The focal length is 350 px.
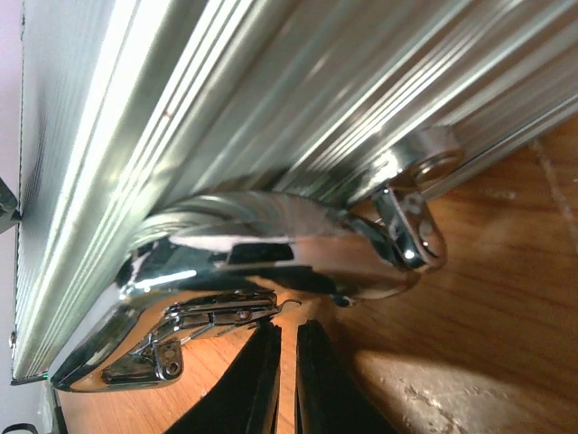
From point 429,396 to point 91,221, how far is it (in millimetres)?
75

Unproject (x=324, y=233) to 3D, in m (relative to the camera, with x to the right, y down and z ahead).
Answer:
(0.006, 0.003, 0.055)

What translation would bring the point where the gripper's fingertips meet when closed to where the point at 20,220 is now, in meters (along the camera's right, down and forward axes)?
(-0.108, -0.031, 0.043)

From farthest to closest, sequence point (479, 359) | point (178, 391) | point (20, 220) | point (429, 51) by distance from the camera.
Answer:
point (178, 391) → point (20, 220) → point (479, 359) → point (429, 51)

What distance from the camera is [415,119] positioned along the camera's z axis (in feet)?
0.172

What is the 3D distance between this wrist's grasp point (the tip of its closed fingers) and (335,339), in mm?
11

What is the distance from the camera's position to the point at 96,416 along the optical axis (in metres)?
0.286

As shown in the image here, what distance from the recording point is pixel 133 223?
6.3cm

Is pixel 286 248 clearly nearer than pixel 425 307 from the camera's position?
Yes

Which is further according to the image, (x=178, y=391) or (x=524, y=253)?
(x=178, y=391)

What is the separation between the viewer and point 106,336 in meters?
0.068

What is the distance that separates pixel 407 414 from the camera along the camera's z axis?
2.98 inches

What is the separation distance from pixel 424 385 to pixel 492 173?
0.149ft

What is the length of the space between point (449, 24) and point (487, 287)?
0.154ft

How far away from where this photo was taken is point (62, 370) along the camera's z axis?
0.088 metres

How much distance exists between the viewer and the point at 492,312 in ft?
0.211

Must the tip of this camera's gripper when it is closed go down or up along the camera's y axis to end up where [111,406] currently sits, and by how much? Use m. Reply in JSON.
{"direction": "down", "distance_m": 0.105}

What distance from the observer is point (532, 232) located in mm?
61

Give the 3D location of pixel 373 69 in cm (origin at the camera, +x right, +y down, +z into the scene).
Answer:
(1.1, -1.9, 4.5)

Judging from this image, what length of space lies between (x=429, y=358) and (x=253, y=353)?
3.7cm

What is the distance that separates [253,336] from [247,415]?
0.027m

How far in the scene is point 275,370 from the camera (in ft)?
0.227

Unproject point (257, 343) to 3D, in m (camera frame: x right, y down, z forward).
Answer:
(-0.007, 0.027, 0.075)

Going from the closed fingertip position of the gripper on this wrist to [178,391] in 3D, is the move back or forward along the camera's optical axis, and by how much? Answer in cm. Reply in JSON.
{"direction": "forward", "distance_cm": 7.0}

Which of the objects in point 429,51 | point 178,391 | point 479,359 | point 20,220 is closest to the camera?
point 429,51

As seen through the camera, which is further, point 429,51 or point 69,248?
point 69,248
